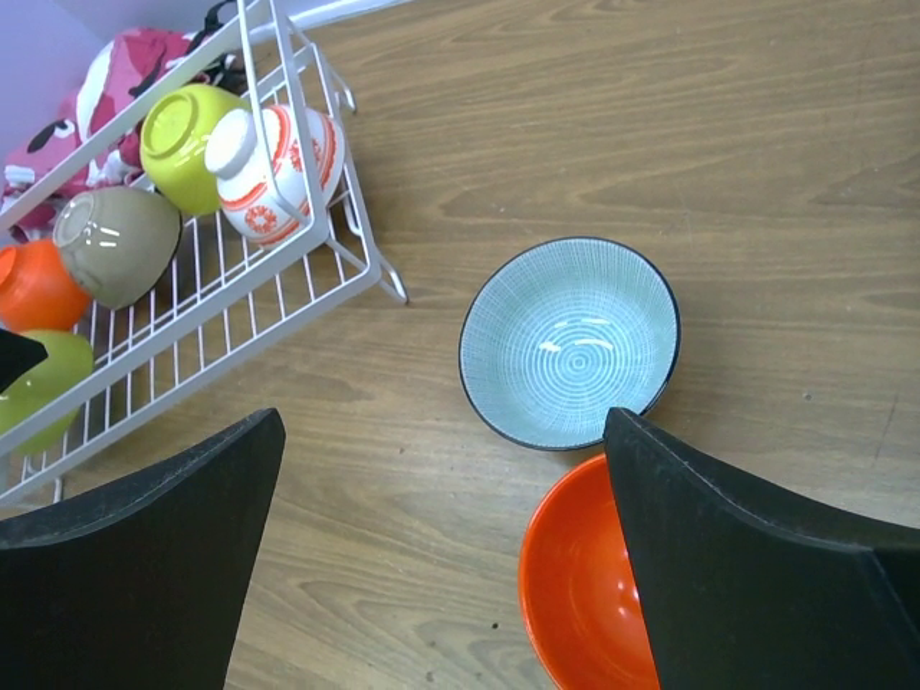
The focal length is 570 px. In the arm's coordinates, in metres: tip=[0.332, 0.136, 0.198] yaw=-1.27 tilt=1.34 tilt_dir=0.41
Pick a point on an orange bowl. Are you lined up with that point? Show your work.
Orange bowl: at (582, 590)
Spot straight below the gripper: (582, 503)
Gap right in the picture ≈ -0.009 m
Gap up in the picture ≈ -0.036 m
Picture right, in the arm's axes = (cos(yaw), sin(yaw)) = (cos(-1.27), sin(-1.27)) = (0.296, -0.955)
Picture up, in the arm's axes = (-sin(yaw), cos(yaw)) = (0.955, 0.296)
Move = gap right · picture right + gap up · picture up = -0.009 · (0.296, -0.955) + (-0.036) · (0.955, 0.296) = (-0.037, -0.002) m
Goal = tip + move = (0.332, 0.136) + (-0.037, -0.002) = (0.295, 0.134) m
Length of the move = √((-0.037)² + (-0.002)²) = 0.037 m
Lined up (within 0.02 m)? 0.037 ≥ 0.02, so no
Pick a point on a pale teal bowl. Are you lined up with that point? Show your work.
Pale teal bowl: at (571, 345)
Spot straight below the gripper: (582, 503)
Gap right in the picture ≈ -0.005 m
Gap up in the picture ≈ 0.093 m
Picture right, in the arm's axes = (cos(yaw), sin(yaw)) = (cos(-1.27), sin(-1.27)) = (0.296, -0.955)
Picture up, in the arm's axes = (-sin(yaw), cos(yaw)) = (0.955, 0.296)
Move = gap right · picture right + gap up · picture up = -0.005 · (0.296, -0.955) + 0.093 · (0.955, 0.296) = (0.087, 0.032) m
Goal = tip + move = (0.332, 0.136) + (0.087, 0.032) = (0.419, 0.168) m
Length of the move = √(0.087² + 0.032²) = 0.093 m
Lined up (within 0.02 m)? 0.093 ≥ 0.02, so no
